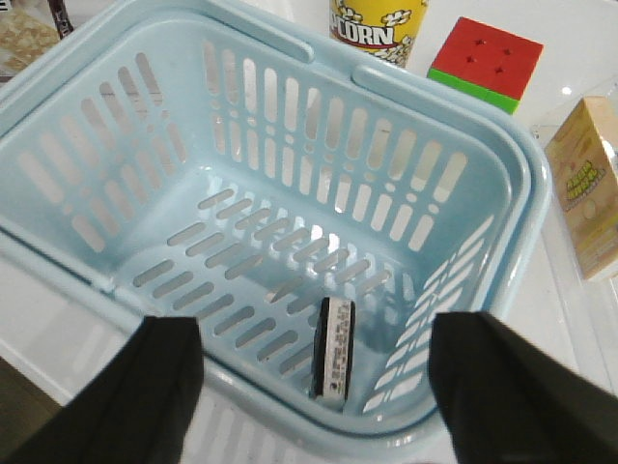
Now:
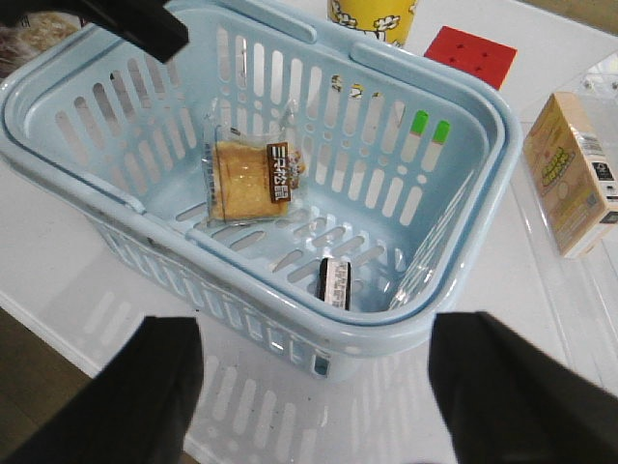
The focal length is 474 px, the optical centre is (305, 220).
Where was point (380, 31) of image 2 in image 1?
[389, 27]
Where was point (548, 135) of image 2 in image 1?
[576, 145]
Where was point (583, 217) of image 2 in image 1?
[611, 244]
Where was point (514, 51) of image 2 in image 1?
[540, 47]
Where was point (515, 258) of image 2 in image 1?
[533, 282]
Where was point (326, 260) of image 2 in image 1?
[328, 299]
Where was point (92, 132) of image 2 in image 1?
[66, 166]
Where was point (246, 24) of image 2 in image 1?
[234, 38]
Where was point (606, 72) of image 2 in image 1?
out of view
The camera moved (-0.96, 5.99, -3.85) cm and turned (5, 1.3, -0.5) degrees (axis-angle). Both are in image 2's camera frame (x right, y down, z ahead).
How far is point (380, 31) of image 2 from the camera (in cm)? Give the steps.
Match in image 1: (389, 27)
Lens distortion: small
Without the rotation = (389, 27) rotated by (-5, -1.3, 0.5) degrees = (377, 75)
Parallax in y = 75 - 31 = 44 px
Pixels from centre = 75 - 220 = -145 px
Depth = (focal length · move down - pixels from centre · move ahead) / parallax = (474 · 5.99 - (-145) · (-3.85)) / 44 = (2839.26 - 558.25) / 44 = 2281.01 / 44 = 51.8 cm
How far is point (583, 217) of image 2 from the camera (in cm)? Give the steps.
Match in image 1: (611, 244)
Lens distortion: small
Without the rotation = (611, 244) rotated by (-5, -1.3, 0.5) degrees = (598, 288)
Parallax in y = 288 - 217 = 71 px
Pixels from centre = 288 - 220 = 68 px
Depth = (focal length · move down - pixels from centre · move ahead) / parallax = (474 · 5.99 - 68 · (-3.85)) / 71 = (2839.26 - (-261.8)) / 71 = 3101.06 / 71 = 43.7 cm
